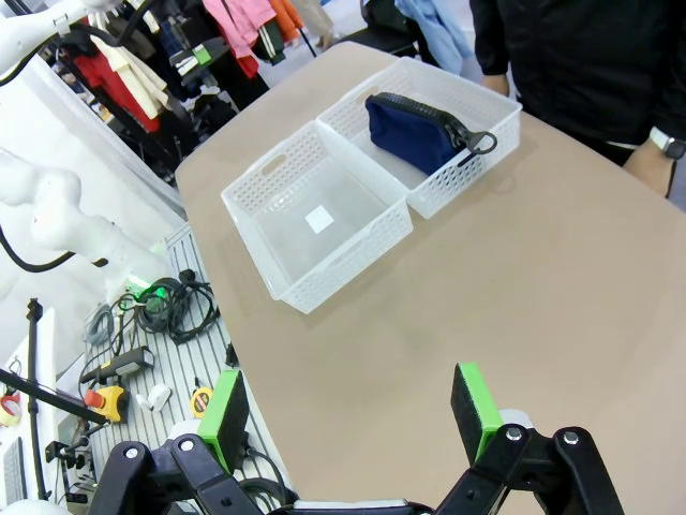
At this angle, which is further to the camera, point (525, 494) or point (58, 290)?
point (58, 290)

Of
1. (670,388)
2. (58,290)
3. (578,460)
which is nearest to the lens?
(578,460)

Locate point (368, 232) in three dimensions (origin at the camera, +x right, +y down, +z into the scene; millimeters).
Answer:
(30, -41, 475)

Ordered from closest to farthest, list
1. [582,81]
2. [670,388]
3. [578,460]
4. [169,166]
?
[578,460] → [670,388] → [582,81] → [169,166]

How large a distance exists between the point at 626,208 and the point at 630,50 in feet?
0.776

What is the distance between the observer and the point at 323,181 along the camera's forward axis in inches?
26.32

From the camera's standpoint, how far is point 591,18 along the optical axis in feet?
1.275

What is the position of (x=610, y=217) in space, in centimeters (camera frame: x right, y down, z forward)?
(33.9, -6.2, 41.1)

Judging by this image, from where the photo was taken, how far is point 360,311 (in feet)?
1.651

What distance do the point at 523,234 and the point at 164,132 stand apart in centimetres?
273.5

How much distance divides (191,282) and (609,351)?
0.839m

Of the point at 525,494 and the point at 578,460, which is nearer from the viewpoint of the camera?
the point at 578,460

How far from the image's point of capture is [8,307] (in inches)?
62.60

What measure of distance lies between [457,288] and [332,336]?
0.559ft

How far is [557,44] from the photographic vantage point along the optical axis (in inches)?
18.47

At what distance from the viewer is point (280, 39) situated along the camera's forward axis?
168.9cm

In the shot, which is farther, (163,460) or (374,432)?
(374,432)

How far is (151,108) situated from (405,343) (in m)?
1.567

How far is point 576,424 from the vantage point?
32.1cm

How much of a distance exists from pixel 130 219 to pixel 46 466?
1.469 metres

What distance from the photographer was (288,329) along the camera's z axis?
1.760ft

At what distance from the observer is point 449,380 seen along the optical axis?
16.03 inches

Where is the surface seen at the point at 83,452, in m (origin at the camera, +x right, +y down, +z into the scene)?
(-0.630, 0.451, 0.715)
